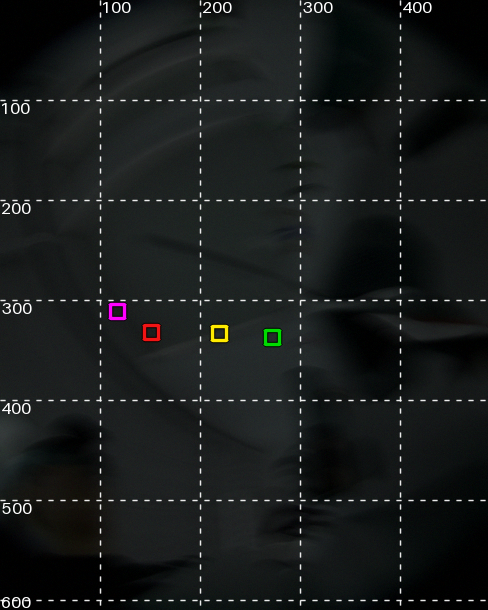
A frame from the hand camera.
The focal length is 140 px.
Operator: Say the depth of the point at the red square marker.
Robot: 127.8cm
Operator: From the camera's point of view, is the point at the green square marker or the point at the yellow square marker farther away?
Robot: the point at the yellow square marker
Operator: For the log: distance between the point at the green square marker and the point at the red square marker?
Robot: 116.6cm
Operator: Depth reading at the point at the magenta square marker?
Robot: 116.2cm
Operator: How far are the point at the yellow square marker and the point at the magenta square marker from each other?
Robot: 106.4cm
